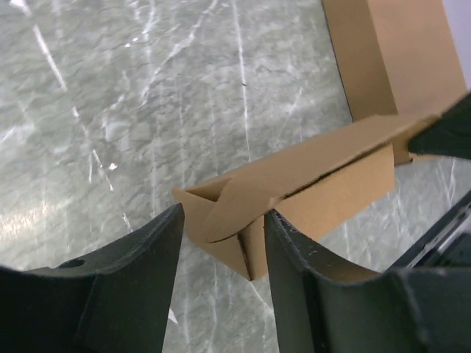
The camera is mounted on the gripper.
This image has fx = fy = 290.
For the fingertips to be even with the cardboard box at (398, 60), the arm must advance twenty-six centimetres.
The side offset from the fingertips to the cardboard box at (398, 60) works out to twenty-one centimetres to the right.
